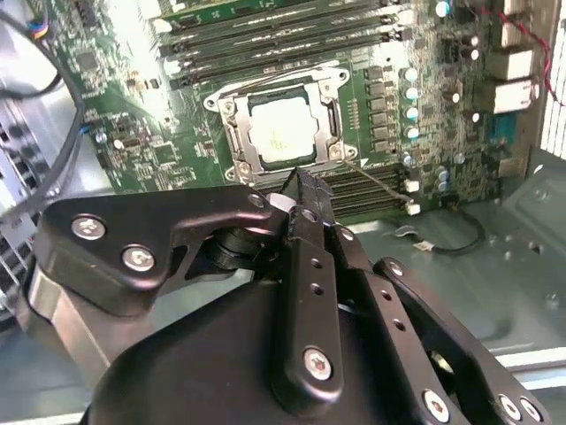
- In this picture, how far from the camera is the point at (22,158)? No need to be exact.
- about 0.27 meters
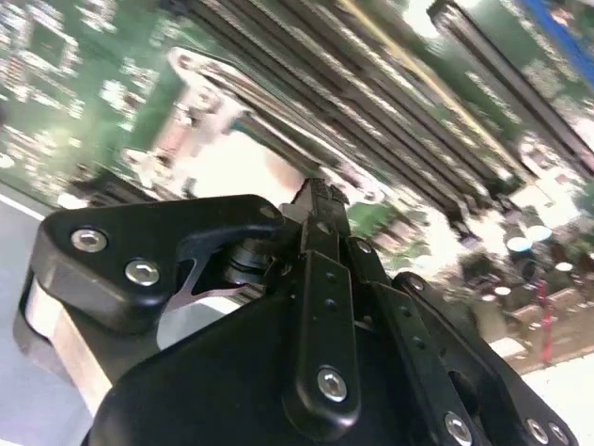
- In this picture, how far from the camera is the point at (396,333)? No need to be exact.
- about 0.08 meters
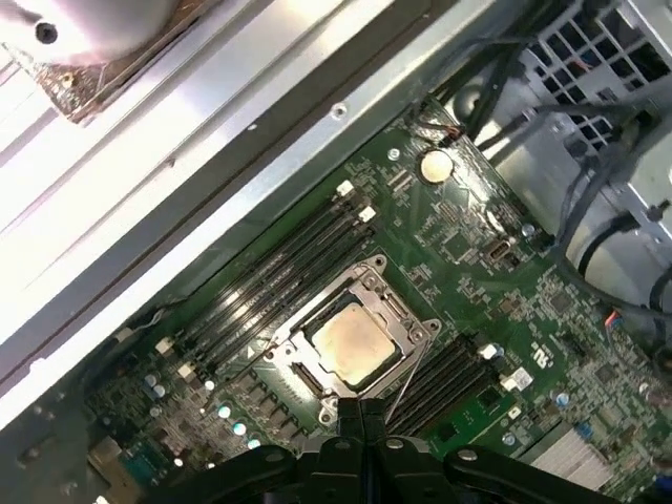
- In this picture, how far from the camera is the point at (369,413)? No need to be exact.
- about 0.14 meters
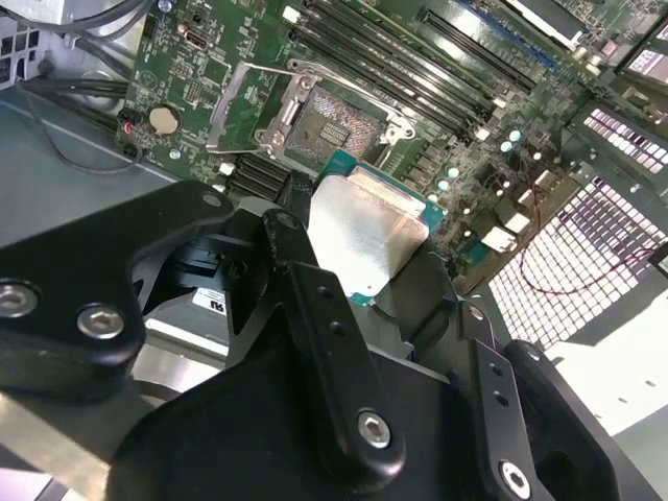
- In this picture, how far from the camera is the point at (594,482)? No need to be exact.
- about 0.08 meters
